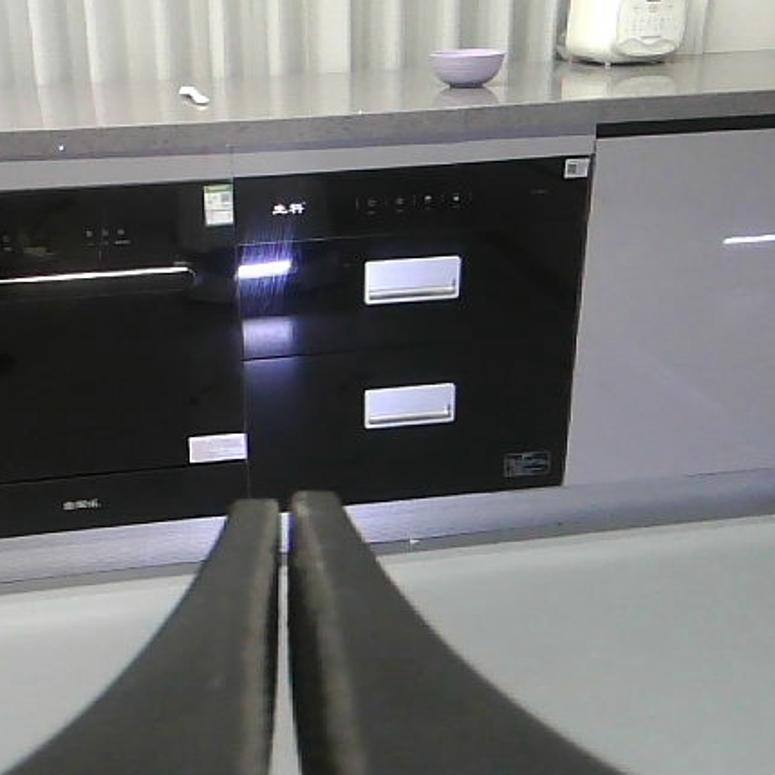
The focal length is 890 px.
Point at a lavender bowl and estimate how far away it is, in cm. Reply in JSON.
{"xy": [470, 67], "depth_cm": 156.1}
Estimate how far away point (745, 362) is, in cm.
162.3
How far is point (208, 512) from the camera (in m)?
1.61
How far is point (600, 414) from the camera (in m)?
1.63
